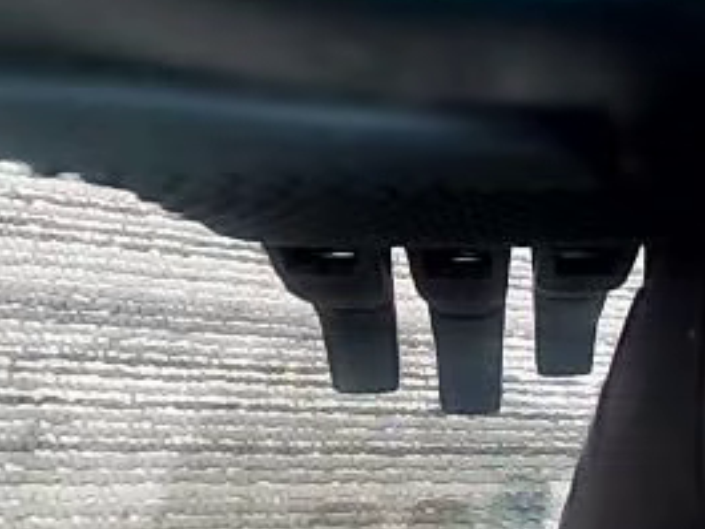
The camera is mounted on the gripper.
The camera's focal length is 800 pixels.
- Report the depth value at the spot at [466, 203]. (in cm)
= 7.9
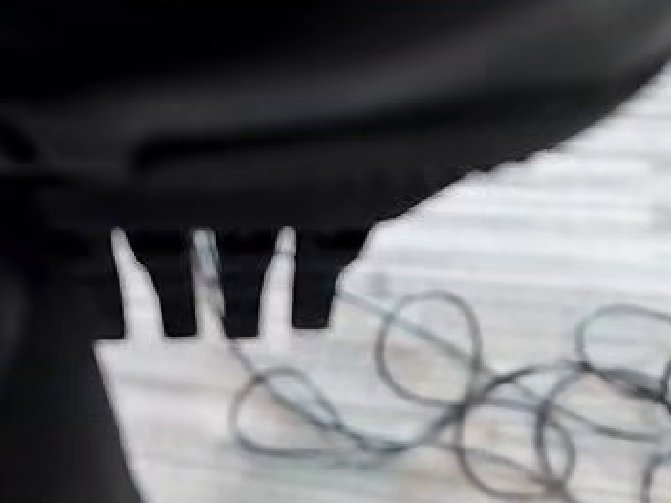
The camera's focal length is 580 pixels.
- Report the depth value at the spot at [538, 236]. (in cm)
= 65.7
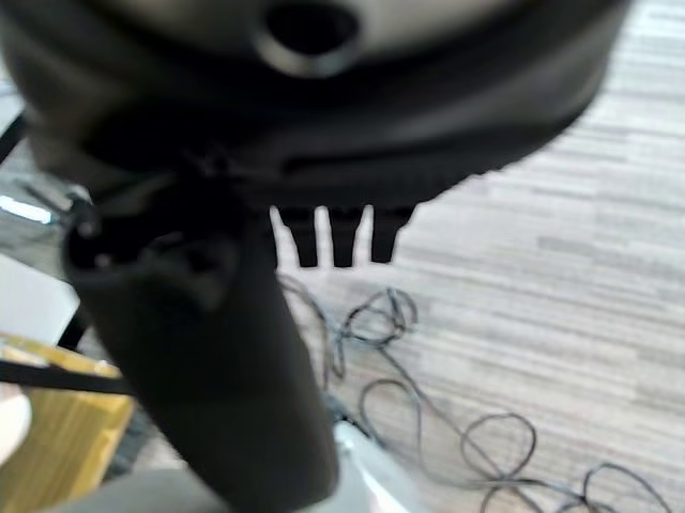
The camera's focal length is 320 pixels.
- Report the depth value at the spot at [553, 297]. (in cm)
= 55.2
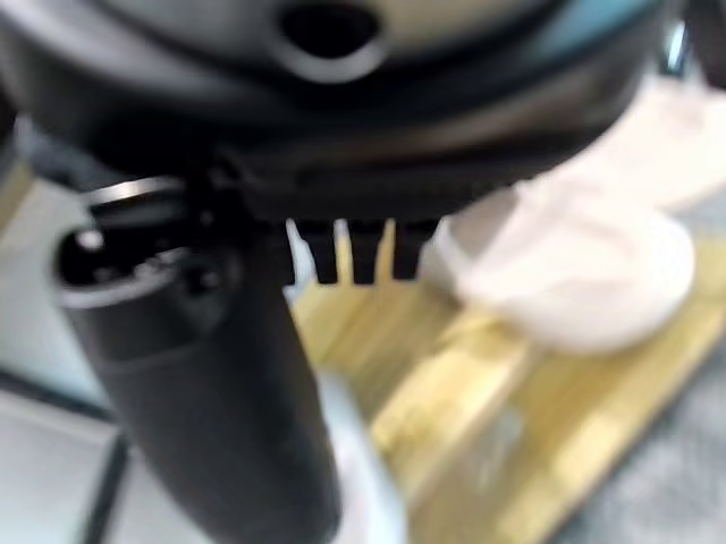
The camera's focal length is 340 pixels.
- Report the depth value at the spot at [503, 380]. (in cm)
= 23.9
